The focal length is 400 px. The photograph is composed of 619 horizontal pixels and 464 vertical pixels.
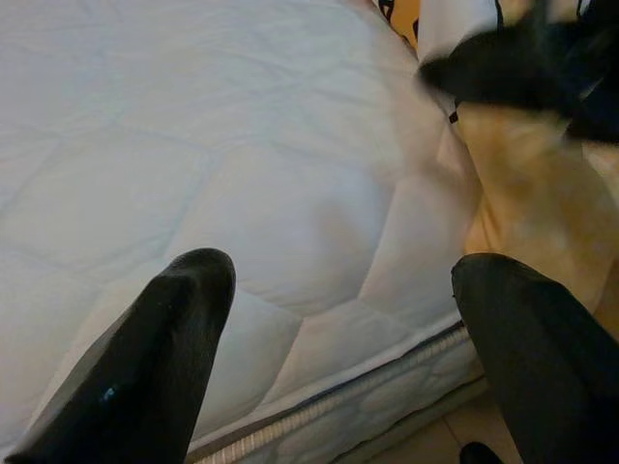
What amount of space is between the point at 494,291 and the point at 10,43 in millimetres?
461

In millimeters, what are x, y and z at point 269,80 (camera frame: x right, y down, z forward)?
(-35, -125, 310)

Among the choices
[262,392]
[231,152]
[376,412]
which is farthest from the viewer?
[376,412]

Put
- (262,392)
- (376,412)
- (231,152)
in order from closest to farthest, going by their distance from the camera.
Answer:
(262,392), (231,152), (376,412)

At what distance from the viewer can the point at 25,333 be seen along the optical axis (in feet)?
0.685

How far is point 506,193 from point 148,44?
32.2 centimetres

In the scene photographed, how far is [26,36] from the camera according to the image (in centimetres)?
36.2

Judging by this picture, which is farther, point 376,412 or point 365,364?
point 376,412

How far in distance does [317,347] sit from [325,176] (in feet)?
0.358

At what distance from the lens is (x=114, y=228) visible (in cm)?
24.0

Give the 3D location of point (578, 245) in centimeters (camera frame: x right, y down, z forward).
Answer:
(15.4, 0.5, 22.4)

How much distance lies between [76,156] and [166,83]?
0.302 feet

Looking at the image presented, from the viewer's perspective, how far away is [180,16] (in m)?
0.369

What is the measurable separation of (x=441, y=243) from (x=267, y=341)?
0.410ft

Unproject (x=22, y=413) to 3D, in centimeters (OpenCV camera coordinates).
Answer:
(-14.5, 8.8, 19.3)

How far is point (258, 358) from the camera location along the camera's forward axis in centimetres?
21.9

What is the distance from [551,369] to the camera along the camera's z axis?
64mm

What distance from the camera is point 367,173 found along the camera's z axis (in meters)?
0.260

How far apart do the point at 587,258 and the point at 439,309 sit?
0.091 metres

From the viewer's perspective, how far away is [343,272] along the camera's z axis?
238 mm

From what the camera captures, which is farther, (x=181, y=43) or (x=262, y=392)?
(x=181, y=43)

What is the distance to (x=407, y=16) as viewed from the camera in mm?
322
